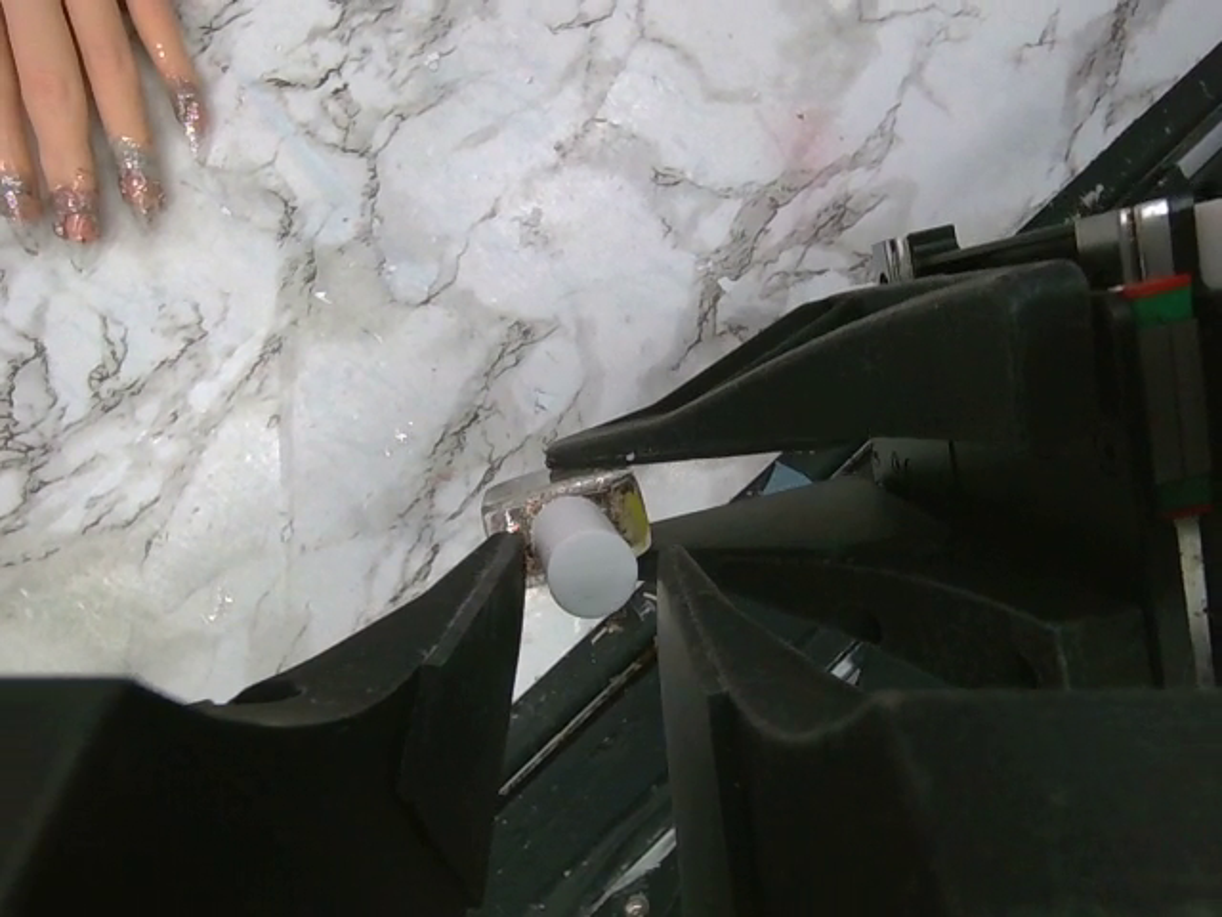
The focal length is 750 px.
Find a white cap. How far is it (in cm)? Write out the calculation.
Location: (587, 558)
Opposite edges: (547, 575), (622, 537)
Apparent span = √((622 − 547)² + (575 − 537)²) = 84 px
True span ≈ 1.4 cm
Depth = focal length × true span / apparent span = 750 × 1.4 / 84 = 12.5 cm
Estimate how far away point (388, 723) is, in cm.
7.3
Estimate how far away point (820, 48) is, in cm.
32.4
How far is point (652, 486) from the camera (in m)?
0.322
